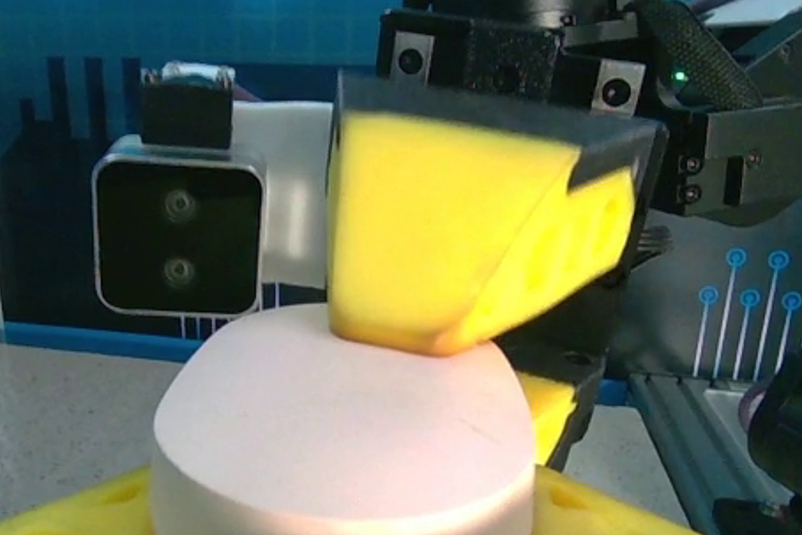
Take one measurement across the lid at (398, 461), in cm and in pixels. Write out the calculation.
Physical size ≈ 3.4 cm
Endpoints: (156, 447), (532, 470)
Apparent size = √((532 - 156)² + (470 - 447)²) = 377 px
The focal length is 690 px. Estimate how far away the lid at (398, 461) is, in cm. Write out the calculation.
Distance from the camera = focal length · physical size / apparent size = 690 · 3.4 / 377 = 6.2 cm
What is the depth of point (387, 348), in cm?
8.4
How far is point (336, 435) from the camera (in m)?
0.07
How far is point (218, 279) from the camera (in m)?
0.17
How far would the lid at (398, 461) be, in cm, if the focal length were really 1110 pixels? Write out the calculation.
Distance from the camera = focal length · physical size / apparent size = 1110 · 3.4 / 377 = 10.0 cm
